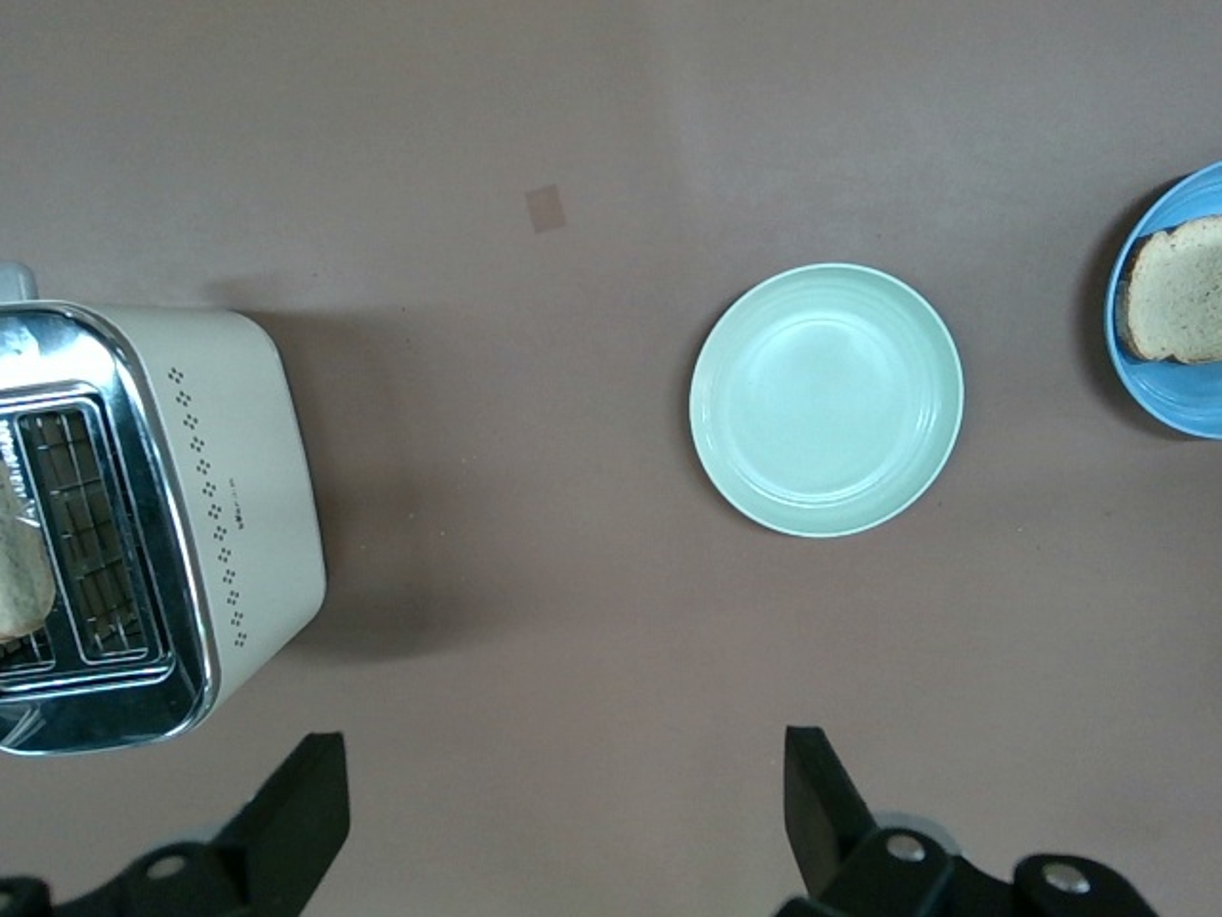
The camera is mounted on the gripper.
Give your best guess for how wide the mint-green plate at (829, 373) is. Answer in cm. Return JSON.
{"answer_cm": 20.0}

